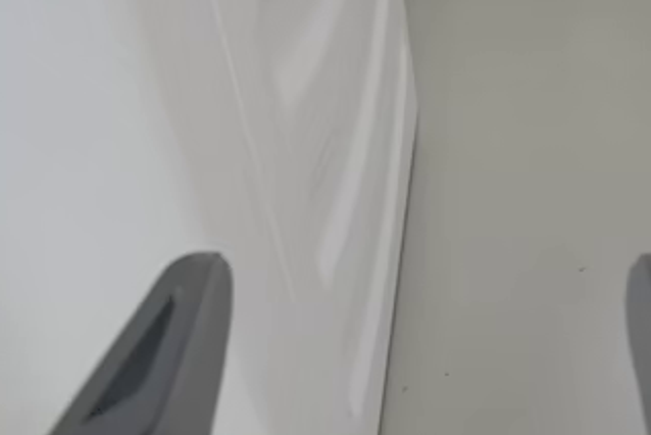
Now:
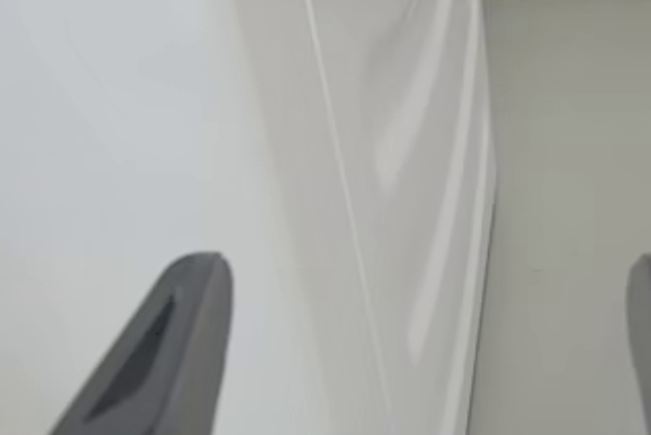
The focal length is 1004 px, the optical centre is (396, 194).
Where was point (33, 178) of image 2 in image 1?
out of view
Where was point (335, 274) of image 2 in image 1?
[237, 193]
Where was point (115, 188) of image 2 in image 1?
[10, 111]
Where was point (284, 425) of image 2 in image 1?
hidden
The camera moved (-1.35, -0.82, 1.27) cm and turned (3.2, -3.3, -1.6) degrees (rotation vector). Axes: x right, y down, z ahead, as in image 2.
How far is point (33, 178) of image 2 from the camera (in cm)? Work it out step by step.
Same point in image 1: out of view, so can't triangulate
Depth by eye ≈ 25.8 cm
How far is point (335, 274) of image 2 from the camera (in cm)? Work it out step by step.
Same point in image 1: (237, 193)
Lens distortion: small
Without the rotation = (237, 193) rotated by (-3.2, 3.3, 1.6) degrees = (295, 245)
Shift in x = 295 − 335 = -40 px
Pixels from centre = 295 − 396 = -101 px
Depth = (focal length × move right − pixels from centre × move ahead) ÷ shift = (1004 × (-1.35) − (-101) × 1.27) ÷ (-40) = (-1355.4 − (-128.27)) ÷ (-40) = -1227.13 ÷ (-40) = 30.7 cm
